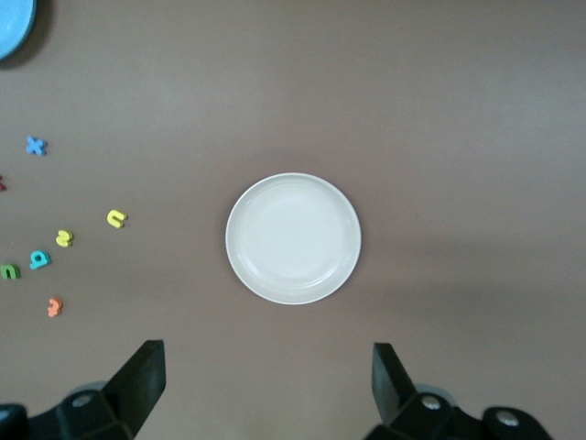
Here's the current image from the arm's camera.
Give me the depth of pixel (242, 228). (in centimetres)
About 53.4 cm.

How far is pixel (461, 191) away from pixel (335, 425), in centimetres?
Straight line: 43.8 cm.

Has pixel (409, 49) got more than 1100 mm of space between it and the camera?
Nope.

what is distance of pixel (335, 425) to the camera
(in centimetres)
Pixel (335, 425) sits about 60.0 cm away.

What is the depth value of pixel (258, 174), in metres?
The camera is 0.530 m from pixel (258, 174).

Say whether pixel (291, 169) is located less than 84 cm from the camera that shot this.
Yep.

